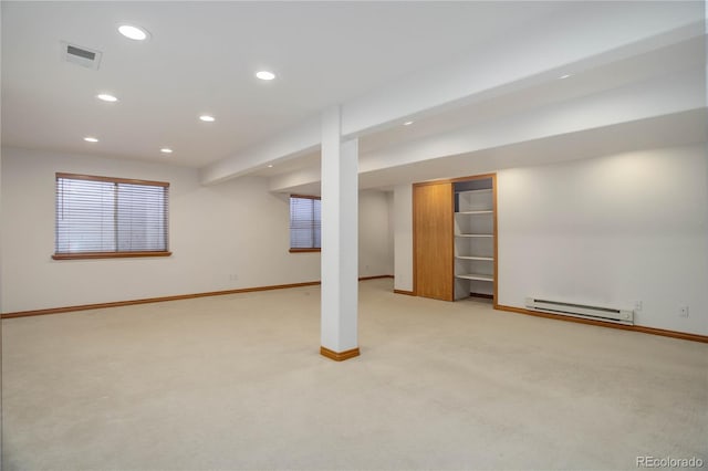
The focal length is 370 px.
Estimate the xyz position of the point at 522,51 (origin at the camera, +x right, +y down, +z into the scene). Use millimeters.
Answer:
(1045, -1141, 2291)

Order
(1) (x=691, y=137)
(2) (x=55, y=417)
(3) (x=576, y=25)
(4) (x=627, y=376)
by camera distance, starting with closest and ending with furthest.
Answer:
(3) (x=576, y=25) → (2) (x=55, y=417) → (4) (x=627, y=376) → (1) (x=691, y=137)

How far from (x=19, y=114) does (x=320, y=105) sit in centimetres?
322

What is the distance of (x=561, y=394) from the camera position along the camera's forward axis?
9.28 ft

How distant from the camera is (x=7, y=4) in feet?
6.66

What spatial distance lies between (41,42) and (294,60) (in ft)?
5.46

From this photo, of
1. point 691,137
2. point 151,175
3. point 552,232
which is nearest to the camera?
point 691,137

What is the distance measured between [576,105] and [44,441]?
490 centimetres

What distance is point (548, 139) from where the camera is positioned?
3.91m

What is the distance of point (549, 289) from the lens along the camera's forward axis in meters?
5.46

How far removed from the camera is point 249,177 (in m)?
7.98

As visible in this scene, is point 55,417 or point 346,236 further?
point 346,236

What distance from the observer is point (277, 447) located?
2162 mm

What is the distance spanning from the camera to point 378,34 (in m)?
2.39

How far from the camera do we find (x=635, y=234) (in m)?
4.70

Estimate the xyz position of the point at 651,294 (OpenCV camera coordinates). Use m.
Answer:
(3.67, 0.73, 4.57)

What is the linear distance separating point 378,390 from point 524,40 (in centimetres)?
265

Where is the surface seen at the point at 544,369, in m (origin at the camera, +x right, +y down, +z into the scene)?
(1.72, 1.21, 3.33)

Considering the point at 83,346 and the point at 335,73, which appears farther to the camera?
the point at 83,346

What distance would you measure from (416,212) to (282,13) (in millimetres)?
5443

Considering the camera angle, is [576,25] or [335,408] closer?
[576,25]

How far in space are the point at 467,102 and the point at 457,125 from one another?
5.51ft

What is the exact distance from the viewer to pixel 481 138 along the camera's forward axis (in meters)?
4.31
